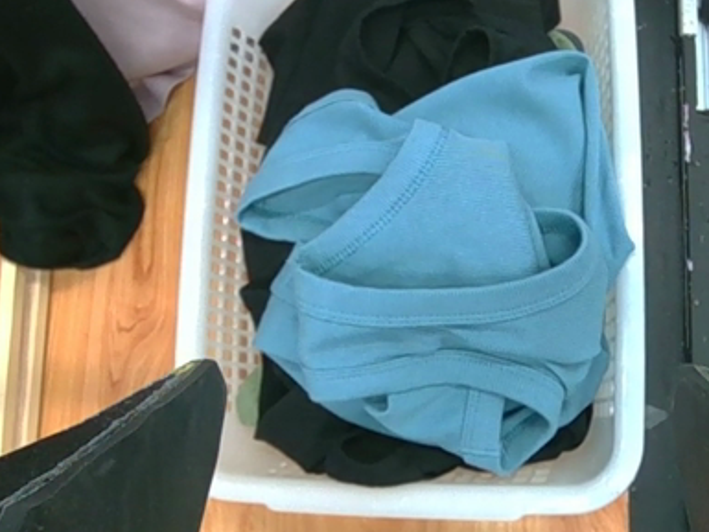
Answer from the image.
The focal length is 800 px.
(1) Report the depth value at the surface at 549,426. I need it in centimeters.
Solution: 40.3 cm.
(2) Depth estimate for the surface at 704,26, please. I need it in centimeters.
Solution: 51.5 cm.
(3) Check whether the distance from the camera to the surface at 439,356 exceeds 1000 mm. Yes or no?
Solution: No.
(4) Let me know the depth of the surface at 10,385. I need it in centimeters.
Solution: 62.1 cm.
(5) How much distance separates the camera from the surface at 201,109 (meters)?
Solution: 0.511 m.
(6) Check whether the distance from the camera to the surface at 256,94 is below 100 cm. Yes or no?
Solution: Yes.
